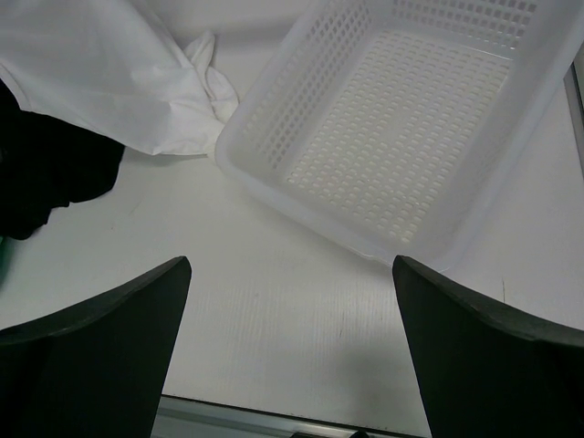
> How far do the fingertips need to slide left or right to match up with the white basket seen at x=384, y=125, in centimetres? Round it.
Looks like 12 cm right.
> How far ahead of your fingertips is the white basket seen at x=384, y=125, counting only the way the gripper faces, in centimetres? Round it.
Something like 30 cm.
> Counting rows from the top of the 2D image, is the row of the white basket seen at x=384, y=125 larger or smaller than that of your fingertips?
The row number is smaller for the white basket seen at x=384, y=125.
